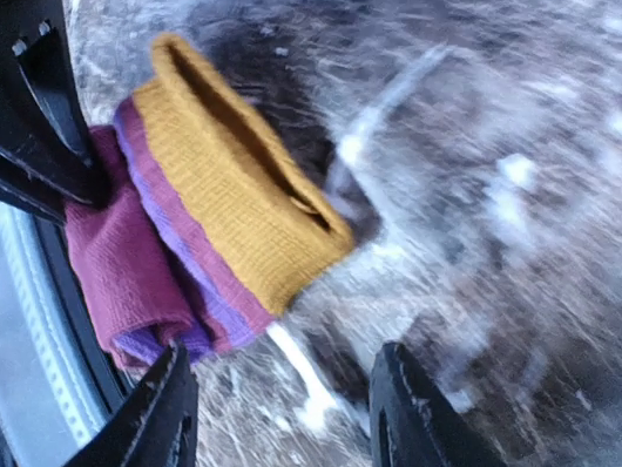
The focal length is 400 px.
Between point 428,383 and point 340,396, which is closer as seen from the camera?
point 428,383

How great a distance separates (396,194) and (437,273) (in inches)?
0.81

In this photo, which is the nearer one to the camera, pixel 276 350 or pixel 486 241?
pixel 486 241

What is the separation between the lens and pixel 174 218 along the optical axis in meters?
0.112

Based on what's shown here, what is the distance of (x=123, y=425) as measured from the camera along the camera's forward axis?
5.0cm

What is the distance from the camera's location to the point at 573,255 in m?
0.071

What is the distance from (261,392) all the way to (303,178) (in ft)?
0.235

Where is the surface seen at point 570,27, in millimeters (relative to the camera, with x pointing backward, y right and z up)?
(-64, 55, 42)

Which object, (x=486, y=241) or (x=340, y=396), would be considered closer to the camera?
(x=486, y=241)

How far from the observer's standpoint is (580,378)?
0.071 metres

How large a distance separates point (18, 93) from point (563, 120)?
0.124 m

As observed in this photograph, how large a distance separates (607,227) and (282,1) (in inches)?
3.93

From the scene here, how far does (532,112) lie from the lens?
0.072 metres

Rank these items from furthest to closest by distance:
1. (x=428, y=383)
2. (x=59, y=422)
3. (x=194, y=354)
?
(x=59, y=422) > (x=194, y=354) > (x=428, y=383)

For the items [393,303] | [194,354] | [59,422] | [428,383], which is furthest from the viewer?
[59,422]

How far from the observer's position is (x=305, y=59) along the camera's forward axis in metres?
0.100

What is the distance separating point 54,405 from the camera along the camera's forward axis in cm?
23.9

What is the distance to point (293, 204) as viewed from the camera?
93 mm

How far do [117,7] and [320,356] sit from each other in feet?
0.550

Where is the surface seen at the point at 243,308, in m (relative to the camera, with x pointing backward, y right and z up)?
(-0.110, -0.019, -0.021)

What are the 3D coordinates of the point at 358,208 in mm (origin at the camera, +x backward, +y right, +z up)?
(-97, 12, 6)

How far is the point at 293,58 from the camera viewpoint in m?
0.102
